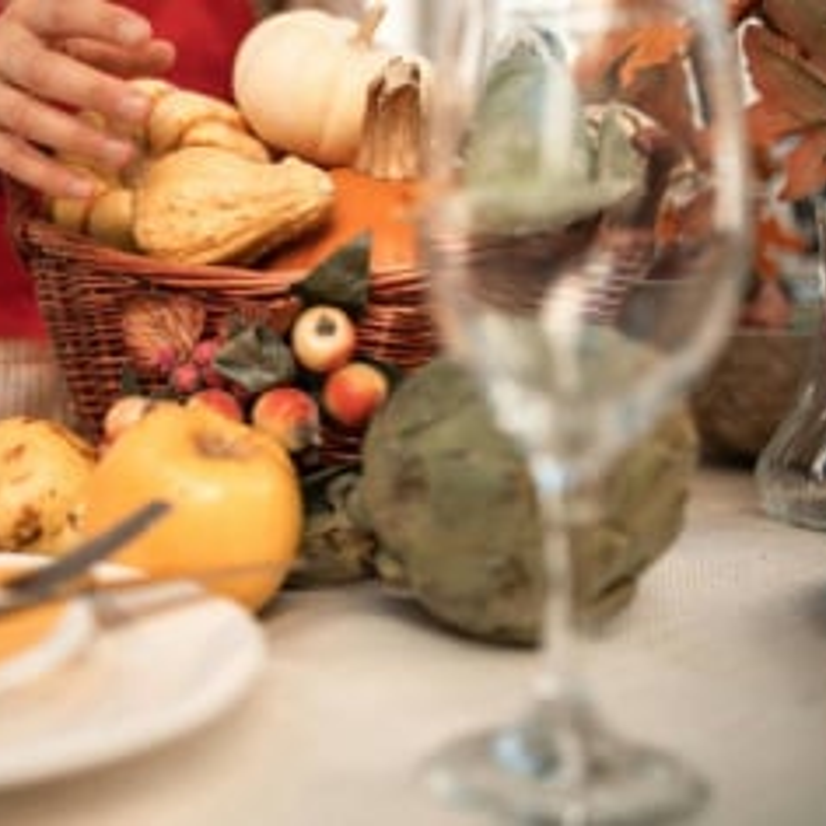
As far as I can tell, the wicker basket at pixel <218, 288> is 107 cm from the camera.
